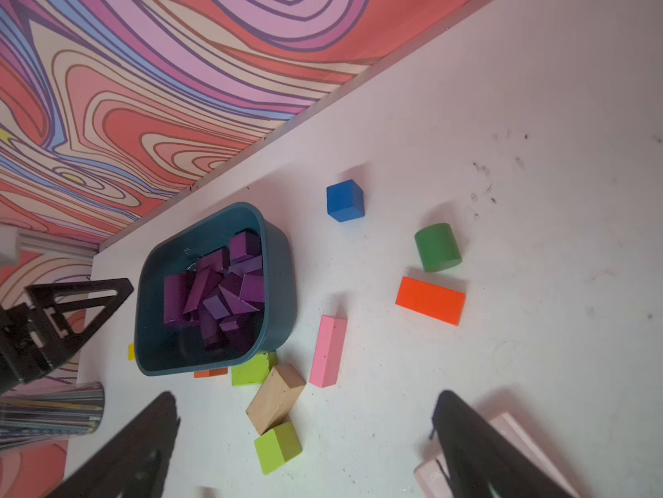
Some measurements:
Prompt: Find the distance between pixel 606,289 and the camera. Answer in centimeters. Return JSON.
Response: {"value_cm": 20.8}

Prompt: Given pixel 68,115 and pixel 280,320, return the one farther from the camera. Return JSON.
Response: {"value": "pixel 68,115"}

Prompt: Depth to pixel 321,38, please. Answer in centimeters. Return JSON.
Response: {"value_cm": 33.1}

Prompt: Check which of pixel 557,197 and pixel 275,367 is farther from the camera. Return JSON.
Response: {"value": "pixel 275,367"}

